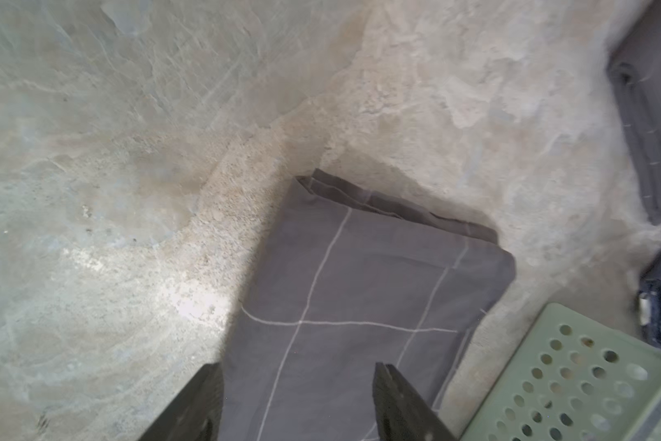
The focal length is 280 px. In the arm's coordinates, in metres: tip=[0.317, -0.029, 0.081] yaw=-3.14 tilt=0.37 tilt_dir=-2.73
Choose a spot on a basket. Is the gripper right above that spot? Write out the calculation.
Basket: pixel (589, 391)
Where the gripper would land: (267, 277)
Gap right in the picture ≈ 0.241 m
Gap up in the picture ≈ -0.115 m
Picture right, in the arm's axes = (cos(yaw), sin(yaw)) = (cos(-3.14), sin(-3.14)) = (-1.000, -0.002)
Picture up, in the arm's axes = (-sin(yaw), cos(yaw)) = (0.002, -1.000)
Move = gap right * picture right + gap up * picture up = 0.241 * (-1.000, -0.002) + (-0.115) * (0.002, -1.000) = (-0.241, 0.115) m
Goal = tip + move = (0.317, -0.029) + (-0.241, 0.115) = (0.076, 0.086) m
Distance to move = sqrt((-0.241)^2 + 0.115^2) = 0.267 m
Lined up (within 0.02 m)? 0.267 >= 0.02, so no
